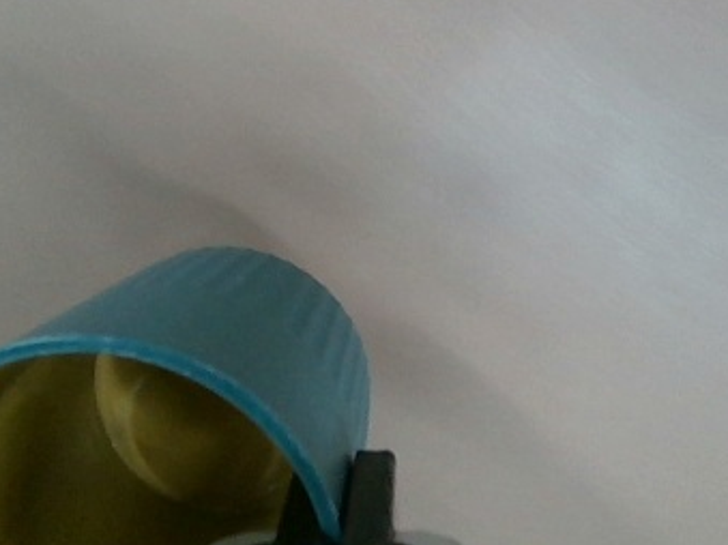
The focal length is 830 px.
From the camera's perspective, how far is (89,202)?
0.908 ft

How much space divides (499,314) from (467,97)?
71mm

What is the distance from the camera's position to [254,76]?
0.871 feet

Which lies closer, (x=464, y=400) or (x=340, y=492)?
(x=340, y=492)

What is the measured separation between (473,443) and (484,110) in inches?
4.32

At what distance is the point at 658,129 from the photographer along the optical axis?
25.9cm

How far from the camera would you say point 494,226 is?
268 mm

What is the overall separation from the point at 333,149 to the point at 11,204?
0.357 ft

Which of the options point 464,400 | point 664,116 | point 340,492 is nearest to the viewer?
point 340,492

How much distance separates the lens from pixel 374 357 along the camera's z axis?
27.8 cm

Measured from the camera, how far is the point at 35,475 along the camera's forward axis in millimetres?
193

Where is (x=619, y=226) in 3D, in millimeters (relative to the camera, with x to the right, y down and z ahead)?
(83, -15, 265)

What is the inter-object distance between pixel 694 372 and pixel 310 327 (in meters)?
0.152

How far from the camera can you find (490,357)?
0.902ft

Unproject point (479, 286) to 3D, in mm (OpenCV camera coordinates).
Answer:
(38, 4, 271)

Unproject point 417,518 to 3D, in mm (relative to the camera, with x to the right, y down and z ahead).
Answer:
(18, 82, 286)

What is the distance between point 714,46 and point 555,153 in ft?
0.199

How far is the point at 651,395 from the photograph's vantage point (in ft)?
0.896

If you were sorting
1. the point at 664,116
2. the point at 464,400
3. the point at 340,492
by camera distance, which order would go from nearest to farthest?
1. the point at 340,492
2. the point at 664,116
3. the point at 464,400

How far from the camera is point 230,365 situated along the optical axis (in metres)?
0.136

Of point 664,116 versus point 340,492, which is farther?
point 664,116

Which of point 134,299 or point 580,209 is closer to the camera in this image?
point 134,299

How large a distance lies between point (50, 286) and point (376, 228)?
0.111m
